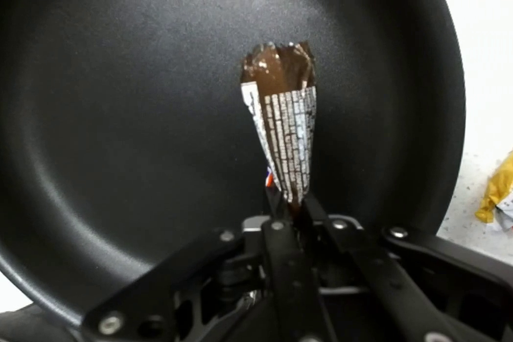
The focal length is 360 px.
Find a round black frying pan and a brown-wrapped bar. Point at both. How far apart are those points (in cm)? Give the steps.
Round black frying pan: pixel (141, 127), depth ~ 23.9 cm
Brown-wrapped bar: pixel (288, 124), depth ~ 14.0 cm
Difference in the image plane ~ 8.1 cm
Depth difference = 23.9 - 14.0 = 9.9 cm
Total distance = sqrt(difference in the image plane**2 + depth difference**2) = sqrt(8.1**2 + 9.9**2) = 12.8 cm
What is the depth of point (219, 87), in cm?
22.0
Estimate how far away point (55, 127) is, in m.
0.244
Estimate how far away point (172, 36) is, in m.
0.216
